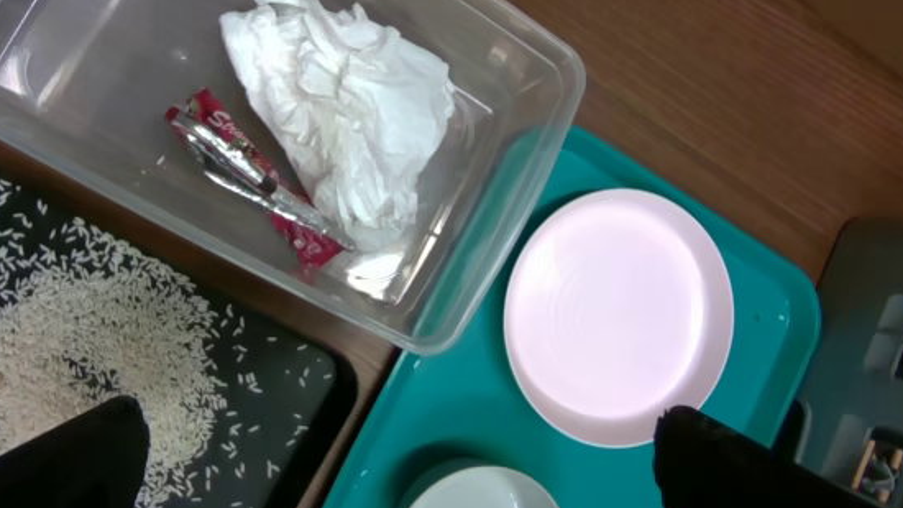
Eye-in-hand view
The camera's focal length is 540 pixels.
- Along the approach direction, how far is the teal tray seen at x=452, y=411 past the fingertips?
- Approx. 0.214 m.
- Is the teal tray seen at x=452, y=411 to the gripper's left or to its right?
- Right.
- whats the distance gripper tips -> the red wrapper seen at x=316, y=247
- It's 0.253 m.
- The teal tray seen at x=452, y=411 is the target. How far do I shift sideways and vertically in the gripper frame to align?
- Go 0.034 m to the right and 0.204 m down.
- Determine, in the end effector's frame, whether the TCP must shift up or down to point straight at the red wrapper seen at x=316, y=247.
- Move the gripper down.
